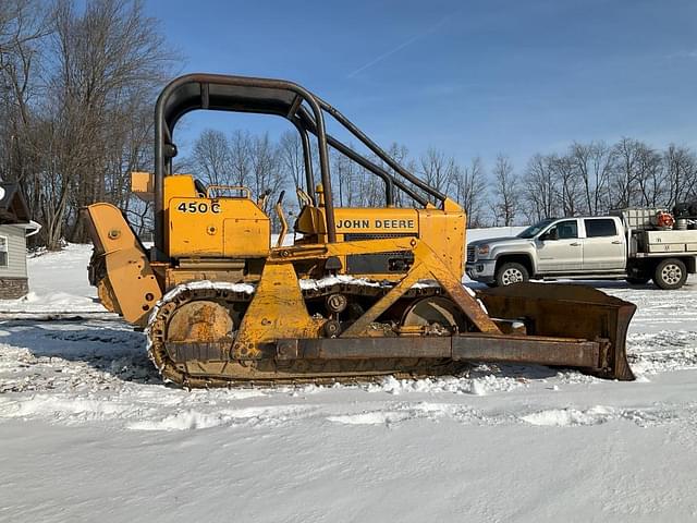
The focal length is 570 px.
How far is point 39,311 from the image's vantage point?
12.9 meters

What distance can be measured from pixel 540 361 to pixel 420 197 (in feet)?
6.63

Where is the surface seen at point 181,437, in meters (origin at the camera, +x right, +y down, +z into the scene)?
(-1.10, 1.16, 3.76)

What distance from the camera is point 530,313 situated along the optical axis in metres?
6.16

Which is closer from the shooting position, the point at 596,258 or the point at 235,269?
the point at 235,269

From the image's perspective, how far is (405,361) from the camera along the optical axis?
5.24m

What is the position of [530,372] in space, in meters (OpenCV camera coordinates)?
(1.78, 1.08, 5.57)

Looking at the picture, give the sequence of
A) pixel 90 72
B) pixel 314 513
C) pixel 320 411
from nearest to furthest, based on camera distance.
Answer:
pixel 314 513 → pixel 320 411 → pixel 90 72

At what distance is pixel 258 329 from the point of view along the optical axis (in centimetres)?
503

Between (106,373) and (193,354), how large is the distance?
1402 millimetres

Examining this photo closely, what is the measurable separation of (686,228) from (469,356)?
14.1 metres

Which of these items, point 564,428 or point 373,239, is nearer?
point 564,428

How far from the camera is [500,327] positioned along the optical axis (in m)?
6.08

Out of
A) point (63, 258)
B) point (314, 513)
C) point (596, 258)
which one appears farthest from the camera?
point (63, 258)

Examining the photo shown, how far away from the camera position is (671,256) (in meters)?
15.2

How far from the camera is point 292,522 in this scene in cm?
262

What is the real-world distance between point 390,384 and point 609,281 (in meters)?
15.2

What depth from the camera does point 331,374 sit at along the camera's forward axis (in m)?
5.16

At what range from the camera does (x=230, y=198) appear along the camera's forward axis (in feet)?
16.8

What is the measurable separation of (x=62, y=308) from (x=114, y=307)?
9532mm

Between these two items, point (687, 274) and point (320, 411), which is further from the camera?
point (687, 274)

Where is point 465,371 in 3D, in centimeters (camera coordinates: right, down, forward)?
(111, 103, 539)

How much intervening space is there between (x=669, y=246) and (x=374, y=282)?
1280 centimetres
